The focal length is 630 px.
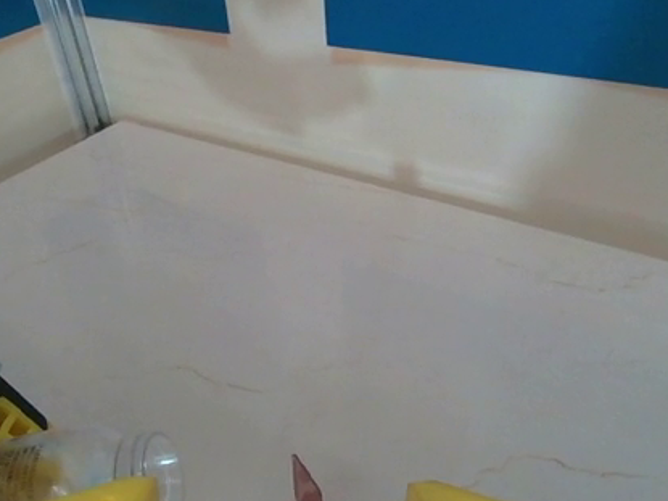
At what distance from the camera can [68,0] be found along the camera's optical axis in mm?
785

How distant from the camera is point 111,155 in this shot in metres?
0.753

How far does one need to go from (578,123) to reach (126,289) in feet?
1.295

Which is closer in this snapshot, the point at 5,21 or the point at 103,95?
the point at 5,21

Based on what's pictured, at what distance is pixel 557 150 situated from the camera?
0.546 metres

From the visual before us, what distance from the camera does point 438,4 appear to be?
0.541m

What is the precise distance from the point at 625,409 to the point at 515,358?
7.3 centimetres

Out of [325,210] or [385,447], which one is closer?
[385,447]

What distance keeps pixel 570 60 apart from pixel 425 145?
5.95 inches

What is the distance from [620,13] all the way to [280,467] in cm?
39.1

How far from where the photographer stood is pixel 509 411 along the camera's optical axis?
40.4cm

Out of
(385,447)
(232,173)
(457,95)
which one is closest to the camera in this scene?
(385,447)

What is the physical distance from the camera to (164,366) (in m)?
0.450

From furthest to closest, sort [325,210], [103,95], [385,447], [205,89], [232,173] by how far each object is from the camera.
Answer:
[103,95], [205,89], [232,173], [325,210], [385,447]

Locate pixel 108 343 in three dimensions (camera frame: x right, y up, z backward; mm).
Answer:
(-175, -72, -474)

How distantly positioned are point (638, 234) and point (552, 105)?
12.8 centimetres

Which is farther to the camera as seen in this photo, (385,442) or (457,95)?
(457,95)

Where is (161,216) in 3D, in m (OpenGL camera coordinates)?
(-0.173, 0.034, -0.626)

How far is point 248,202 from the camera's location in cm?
63.9

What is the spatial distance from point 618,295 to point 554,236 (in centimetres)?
8.5

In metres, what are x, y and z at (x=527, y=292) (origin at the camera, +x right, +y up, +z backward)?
(0.147, -0.033, -0.499)

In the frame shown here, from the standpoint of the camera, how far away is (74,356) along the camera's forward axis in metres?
0.463

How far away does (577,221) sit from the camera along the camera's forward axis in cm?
56.8
